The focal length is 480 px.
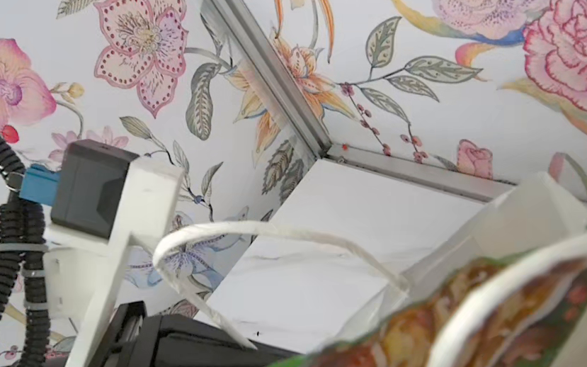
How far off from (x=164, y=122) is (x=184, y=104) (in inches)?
1.49

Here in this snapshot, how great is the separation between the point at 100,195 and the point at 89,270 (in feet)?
0.10

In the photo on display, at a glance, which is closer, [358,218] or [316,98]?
[358,218]

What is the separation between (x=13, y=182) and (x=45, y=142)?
44.1cm

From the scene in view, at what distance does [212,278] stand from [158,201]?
0.61 m

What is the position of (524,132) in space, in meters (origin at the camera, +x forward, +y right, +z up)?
(0.516, 0.230, 0.048)

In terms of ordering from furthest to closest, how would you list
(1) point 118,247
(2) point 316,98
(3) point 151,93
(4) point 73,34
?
(2) point 316,98 > (3) point 151,93 > (4) point 73,34 > (1) point 118,247

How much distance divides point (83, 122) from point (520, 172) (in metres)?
0.53

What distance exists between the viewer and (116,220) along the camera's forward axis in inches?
6.90

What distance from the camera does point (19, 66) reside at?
0.53 m

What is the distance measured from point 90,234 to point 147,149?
49.5cm

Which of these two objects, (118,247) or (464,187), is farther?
(464,187)

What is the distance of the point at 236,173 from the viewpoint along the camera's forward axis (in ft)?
2.46

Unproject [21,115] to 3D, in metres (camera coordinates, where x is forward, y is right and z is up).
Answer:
(0.544, -0.333, 0.077)

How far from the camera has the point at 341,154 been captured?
778 mm

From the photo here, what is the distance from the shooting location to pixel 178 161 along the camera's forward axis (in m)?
0.69

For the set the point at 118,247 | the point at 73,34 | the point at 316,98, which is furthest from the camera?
the point at 316,98

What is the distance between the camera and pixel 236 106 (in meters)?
0.72

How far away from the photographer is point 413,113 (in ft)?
2.00

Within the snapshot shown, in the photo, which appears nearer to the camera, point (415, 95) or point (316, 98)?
point (415, 95)

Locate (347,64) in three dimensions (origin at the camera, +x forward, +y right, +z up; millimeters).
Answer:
(623, 64, 143)

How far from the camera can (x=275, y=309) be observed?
612 mm

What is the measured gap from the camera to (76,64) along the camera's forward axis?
0.57m
